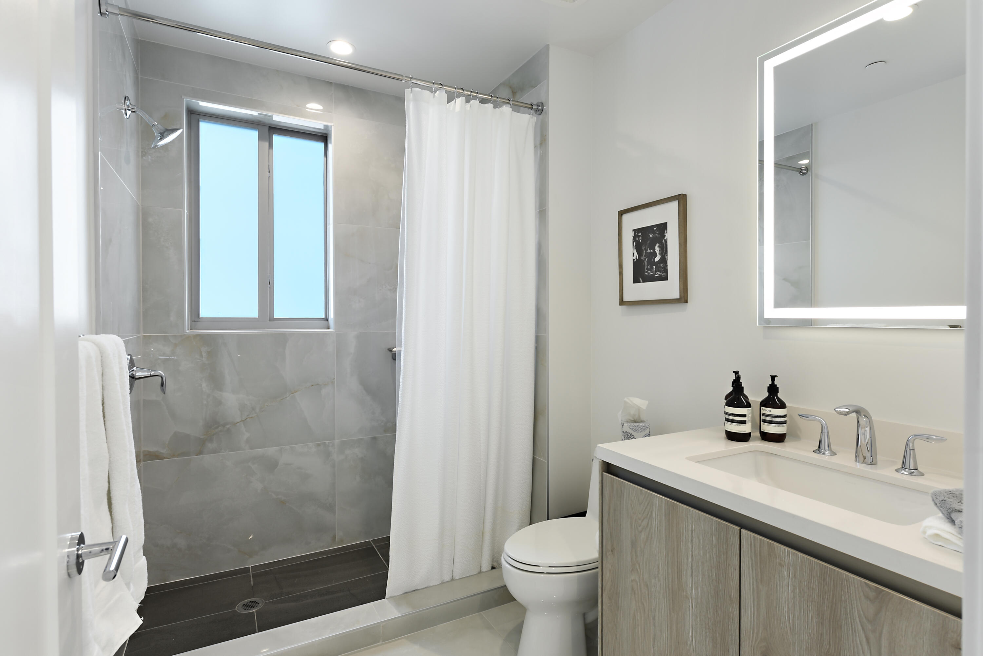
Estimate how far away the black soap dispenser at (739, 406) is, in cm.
163.6
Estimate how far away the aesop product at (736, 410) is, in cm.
163.6
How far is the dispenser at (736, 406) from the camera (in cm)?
163.6
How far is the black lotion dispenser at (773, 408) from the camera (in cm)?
164.3
